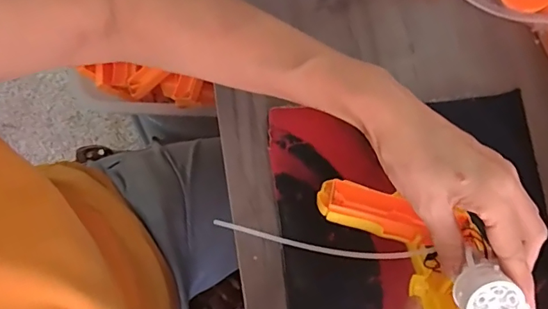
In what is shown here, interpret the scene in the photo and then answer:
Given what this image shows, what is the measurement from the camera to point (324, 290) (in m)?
0.386

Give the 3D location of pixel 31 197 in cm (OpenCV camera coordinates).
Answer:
(-14.1, 2.5, 26.9)

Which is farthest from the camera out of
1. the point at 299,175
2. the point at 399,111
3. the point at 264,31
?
the point at 299,175

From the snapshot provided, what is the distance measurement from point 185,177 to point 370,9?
0.268m

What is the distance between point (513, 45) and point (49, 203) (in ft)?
1.362

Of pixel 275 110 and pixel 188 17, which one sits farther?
pixel 275 110

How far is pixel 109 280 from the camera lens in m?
0.325

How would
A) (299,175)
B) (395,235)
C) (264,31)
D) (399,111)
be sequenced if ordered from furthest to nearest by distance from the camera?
1. (299,175)
2. (395,235)
3. (264,31)
4. (399,111)

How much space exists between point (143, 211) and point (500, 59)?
1.268 ft

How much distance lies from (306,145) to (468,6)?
8.27 inches

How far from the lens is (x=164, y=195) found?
19.83 inches

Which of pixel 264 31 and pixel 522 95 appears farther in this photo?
pixel 522 95

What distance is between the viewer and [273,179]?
0.398 m

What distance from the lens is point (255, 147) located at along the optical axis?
0.402 meters

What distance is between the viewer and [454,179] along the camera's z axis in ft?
0.880

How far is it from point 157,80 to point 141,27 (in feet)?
1.010

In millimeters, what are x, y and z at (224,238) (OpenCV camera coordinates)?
(-58, 98, 545)

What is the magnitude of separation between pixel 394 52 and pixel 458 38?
6.4 centimetres

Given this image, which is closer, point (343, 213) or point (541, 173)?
point (343, 213)

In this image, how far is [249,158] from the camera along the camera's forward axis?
401 mm

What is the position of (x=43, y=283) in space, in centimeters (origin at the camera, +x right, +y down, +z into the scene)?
(-13.0, 7.3, 26.2)

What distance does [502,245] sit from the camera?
0.272 meters

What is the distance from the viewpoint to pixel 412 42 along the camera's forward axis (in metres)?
0.434
